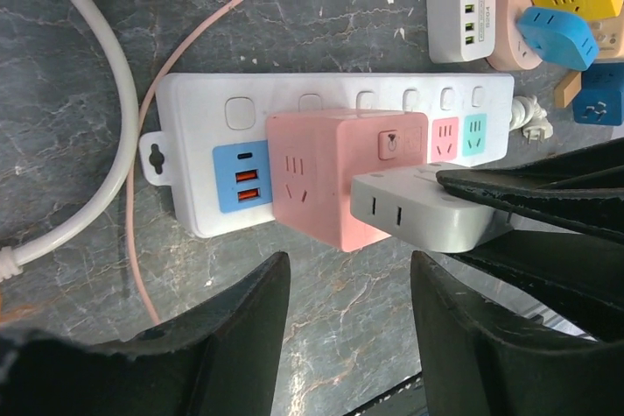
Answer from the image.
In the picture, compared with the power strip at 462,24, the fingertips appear lower.
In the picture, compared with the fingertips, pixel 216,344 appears lower.
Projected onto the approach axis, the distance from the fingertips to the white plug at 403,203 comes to 0.7 cm.
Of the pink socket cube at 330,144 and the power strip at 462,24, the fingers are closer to the pink socket cube.
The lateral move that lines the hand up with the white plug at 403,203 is 2.0 cm right.
